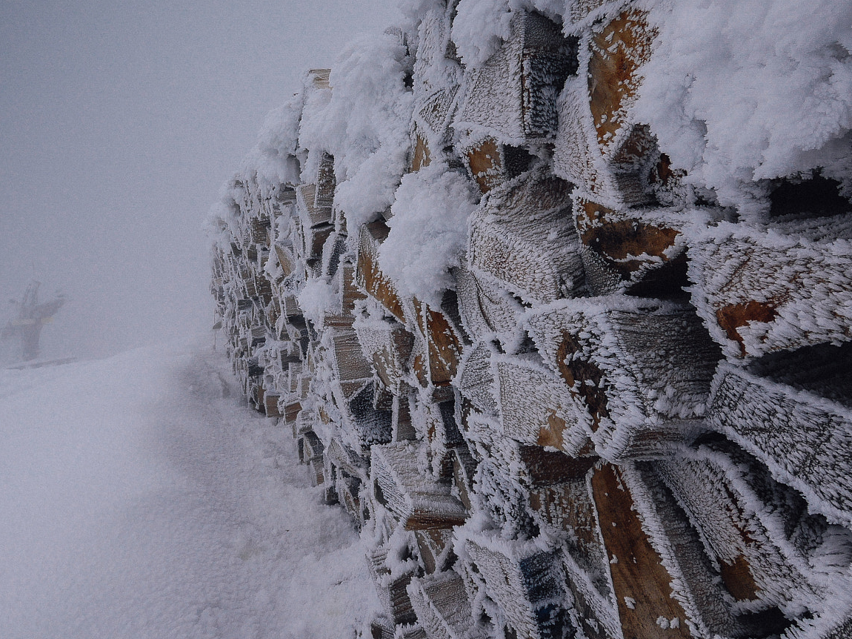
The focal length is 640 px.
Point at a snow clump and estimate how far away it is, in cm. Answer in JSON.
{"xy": [427, 232], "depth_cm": 76.2}
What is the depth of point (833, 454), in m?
0.443
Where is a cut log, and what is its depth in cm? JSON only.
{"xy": [608, 116], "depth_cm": 52.7}
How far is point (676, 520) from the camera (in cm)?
57.5
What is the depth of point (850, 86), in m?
0.385
